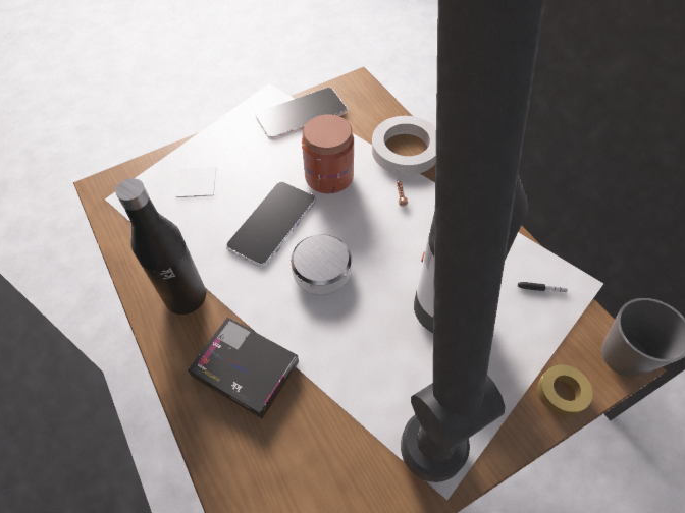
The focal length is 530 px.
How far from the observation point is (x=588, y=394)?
64.3 cm

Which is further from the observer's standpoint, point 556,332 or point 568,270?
point 568,270

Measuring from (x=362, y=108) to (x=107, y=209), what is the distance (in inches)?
18.56

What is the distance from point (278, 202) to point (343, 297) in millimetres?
195

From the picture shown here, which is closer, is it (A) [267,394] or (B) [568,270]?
(A) [267,394]

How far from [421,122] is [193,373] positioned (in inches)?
21.57

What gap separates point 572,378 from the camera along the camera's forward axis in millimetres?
656

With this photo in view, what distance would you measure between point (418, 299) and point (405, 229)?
0.488 ft

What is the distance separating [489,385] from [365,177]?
18.44 inches

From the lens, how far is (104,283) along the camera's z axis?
4.873 ft

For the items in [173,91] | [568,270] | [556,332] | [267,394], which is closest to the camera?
[267,394]

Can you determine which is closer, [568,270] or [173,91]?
[568,270]

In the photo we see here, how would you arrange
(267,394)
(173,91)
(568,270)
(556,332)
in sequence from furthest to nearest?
(173,91), (568,270), (556,332), (267,394)

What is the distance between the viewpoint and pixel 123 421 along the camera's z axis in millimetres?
1268

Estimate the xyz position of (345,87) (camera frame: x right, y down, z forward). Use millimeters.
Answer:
(4, -318, 986)

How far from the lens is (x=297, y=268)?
722mm

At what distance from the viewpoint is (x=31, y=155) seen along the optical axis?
176.9 centimetres

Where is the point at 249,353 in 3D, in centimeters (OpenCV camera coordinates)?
(-11.9, 12.4, 66.4)

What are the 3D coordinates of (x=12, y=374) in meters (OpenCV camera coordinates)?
(-0.498, 0.178, 0.775)

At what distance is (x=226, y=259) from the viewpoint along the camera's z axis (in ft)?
2.535

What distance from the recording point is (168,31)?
215.4cm

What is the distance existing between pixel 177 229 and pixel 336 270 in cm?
21.9

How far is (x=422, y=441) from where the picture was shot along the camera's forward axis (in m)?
0.563
